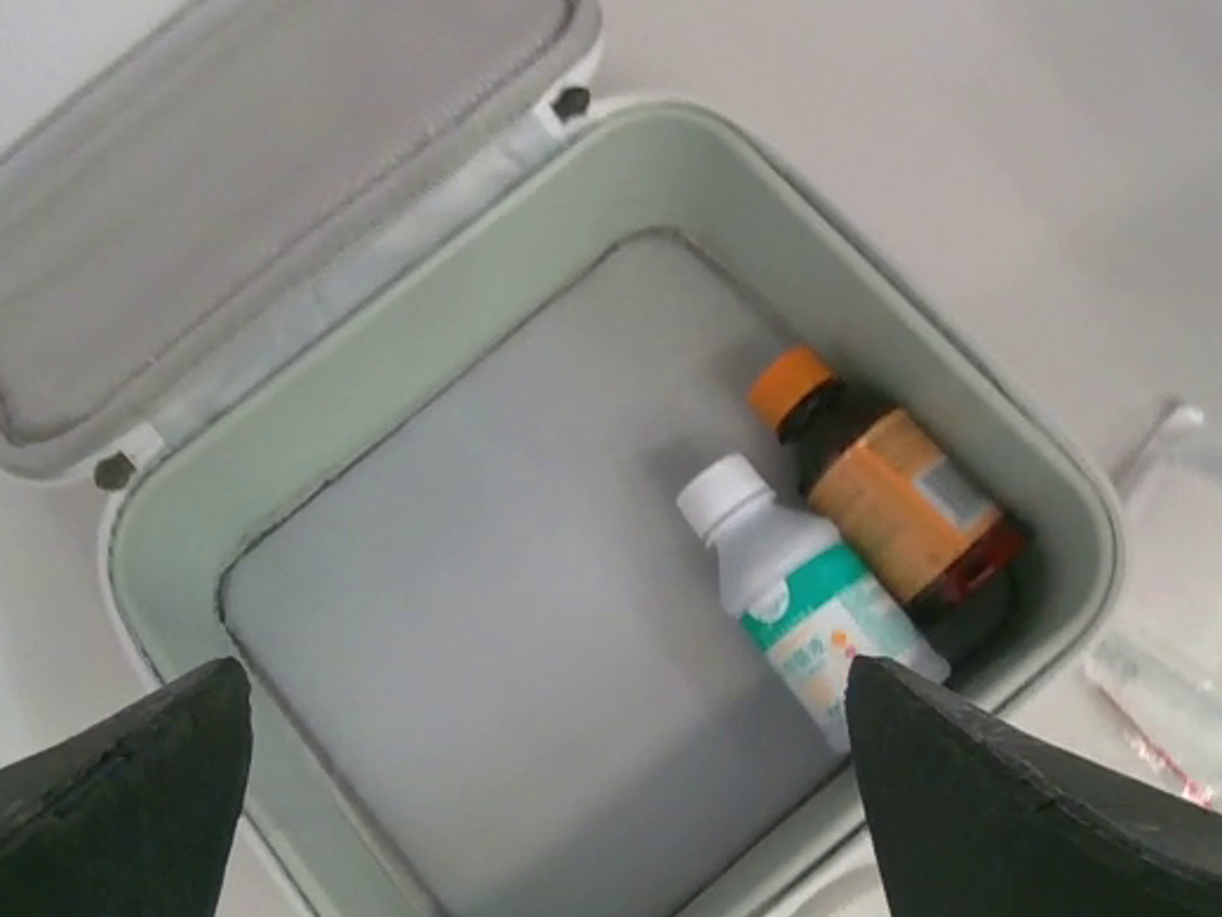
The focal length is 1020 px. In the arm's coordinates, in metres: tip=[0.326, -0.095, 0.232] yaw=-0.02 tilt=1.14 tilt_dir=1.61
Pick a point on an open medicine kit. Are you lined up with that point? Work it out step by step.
Open medicine kit: at (499, 673)
Spot straight below the gripper: (630, 763)
Gap right in the picture ≈ -0.047 m
Gap up in the picture ≈ 0.032 m
Picture right, in the arm's axes = (cos(yaw), sin(yaw)) = (cos(-0.02), sin(-0.02)) = (1.000, -0.020)
Picture up, in the arm's axes = (-sin(yaw), cos(yaw)) = (0.020, 1.000)
Move = gap right * picture right + gap up * picture up = -0.047 * (1.000, -0.020) + 0.032 * (0.020, 1.000) = (-0.046, 0.033) m
New position = tip + move = (0.326, -0.095) + (-0.046, 0.033) = (0.280, -0.062) m
Distance to move = sqrt((-0.046)^2 + 0.033^2) = 0.057 m
Lined up (within 0.02 m)? 0.057 >= 0.02, so no
